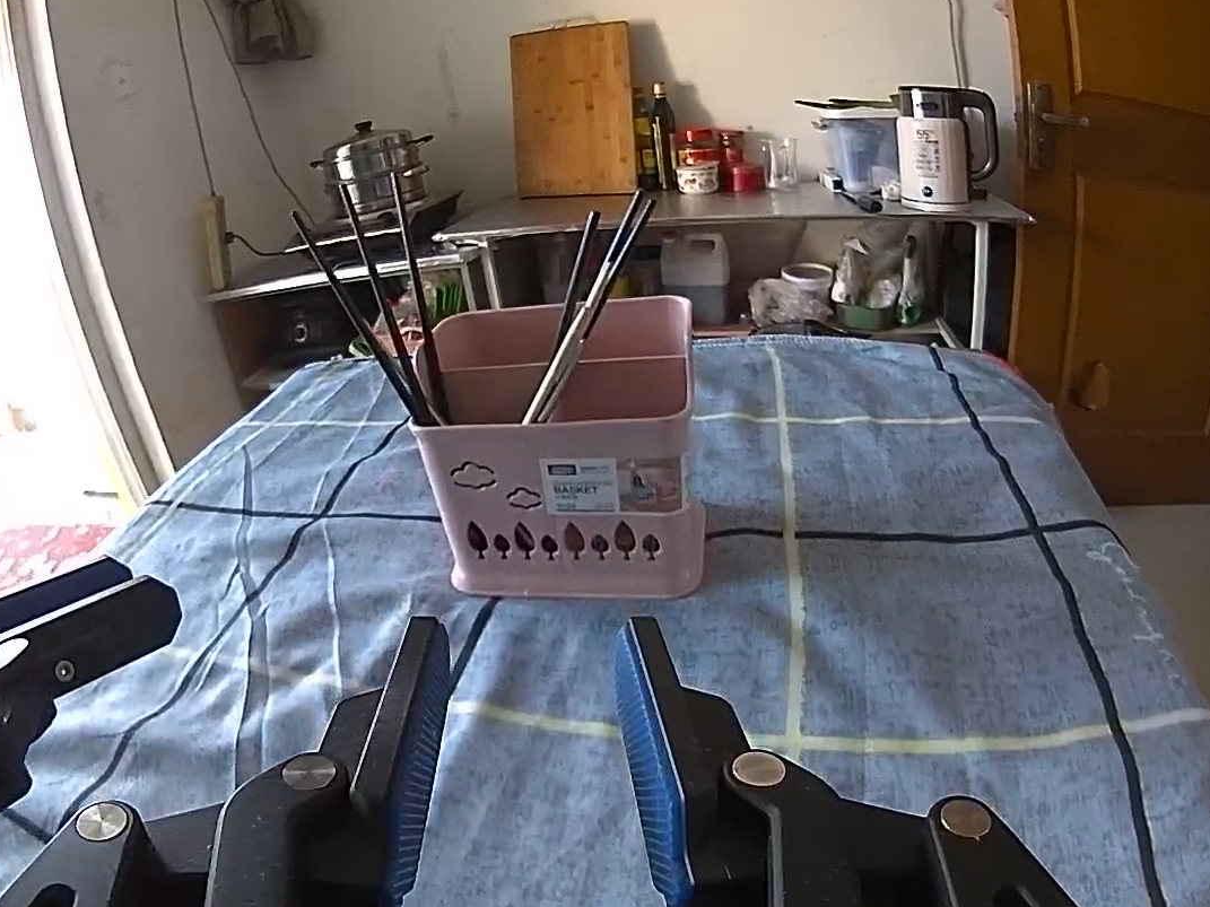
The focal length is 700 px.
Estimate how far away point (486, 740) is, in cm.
30.4
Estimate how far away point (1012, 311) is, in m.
1.19
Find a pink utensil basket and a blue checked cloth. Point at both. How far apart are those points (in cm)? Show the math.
Pink utensil basket: at (577, 504), depth ~ 36.2 cm
Blue checked cloth: at (923, 611), depth ~ 31.4 cm
Offset across the image ~ 18.8 cm
Depth offset = 36.2 - 31.4 = 4.8 cm
Total distance = sqrt(offset across the image**2 + depth offset**2) = sqrt(18.8**2 + 4.8**2) = 19.4 cm
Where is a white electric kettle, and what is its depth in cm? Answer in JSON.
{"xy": [941, 173], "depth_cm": 102.2}
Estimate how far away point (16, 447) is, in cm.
300.2
